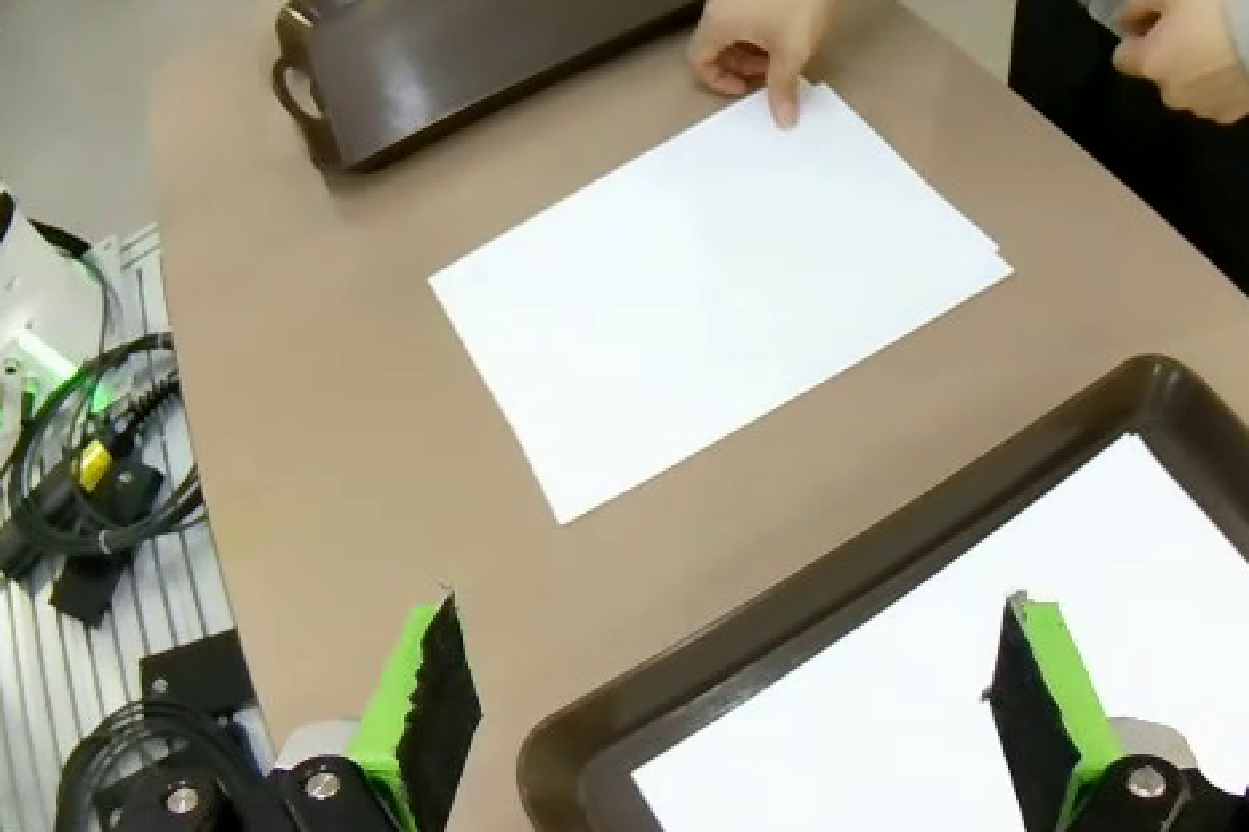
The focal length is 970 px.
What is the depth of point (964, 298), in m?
0.543
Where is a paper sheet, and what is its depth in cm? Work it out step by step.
Position in the image: (739, 266)
Edges: (497, 400), (911, 169)
Size in the image = √((911 − 497)² + (400 − 169)²) = 474 px
True size ≈ 29.4 cm
Distance = focal length × true size / size in the image = 970 × 29.4 / 474 = 60.2 cm
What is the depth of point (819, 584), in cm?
44.0
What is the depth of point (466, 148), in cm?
68.1
